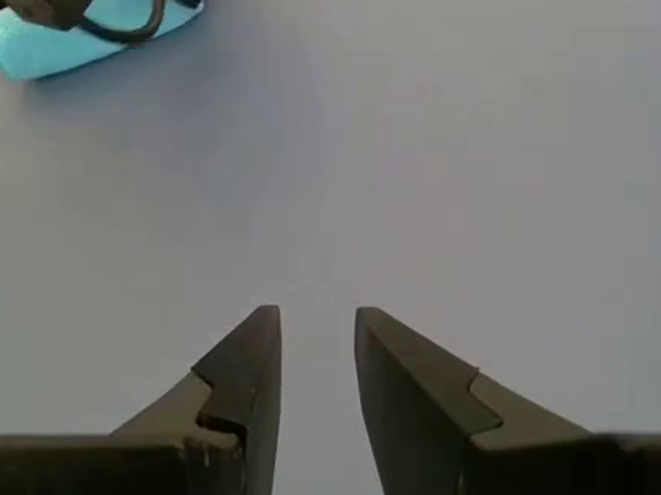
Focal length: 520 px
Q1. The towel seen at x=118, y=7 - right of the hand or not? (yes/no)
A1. No.

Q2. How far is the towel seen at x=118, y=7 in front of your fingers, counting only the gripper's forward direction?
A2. About 12.0 inches.

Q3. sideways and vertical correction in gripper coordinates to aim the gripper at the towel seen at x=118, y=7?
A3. Left: 4.5 inches, up: 3.2 inches.

